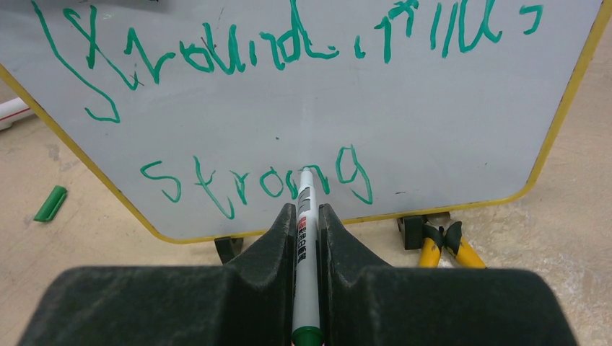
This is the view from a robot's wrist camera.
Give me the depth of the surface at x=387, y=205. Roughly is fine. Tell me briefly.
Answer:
The depth is 24 centimeters.
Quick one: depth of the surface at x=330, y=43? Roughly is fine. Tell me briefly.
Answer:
That's 15 centimeters.
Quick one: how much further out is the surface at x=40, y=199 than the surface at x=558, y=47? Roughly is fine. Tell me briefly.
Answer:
By about 20 centimeters.
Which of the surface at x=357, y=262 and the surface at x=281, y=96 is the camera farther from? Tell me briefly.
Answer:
The surface at x=281, y=96 is farther.
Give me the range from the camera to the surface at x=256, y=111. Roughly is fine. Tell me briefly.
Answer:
I'd estimate 18 centimeters.
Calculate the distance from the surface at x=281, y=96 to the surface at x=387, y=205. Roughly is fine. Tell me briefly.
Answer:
Roughly 12 centimeters in a straight line.
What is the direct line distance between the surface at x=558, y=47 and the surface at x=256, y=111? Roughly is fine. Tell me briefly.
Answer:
About 16 centimeters apart.
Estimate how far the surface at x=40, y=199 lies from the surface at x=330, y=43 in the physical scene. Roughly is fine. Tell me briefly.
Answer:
Close to 39 centimeters.
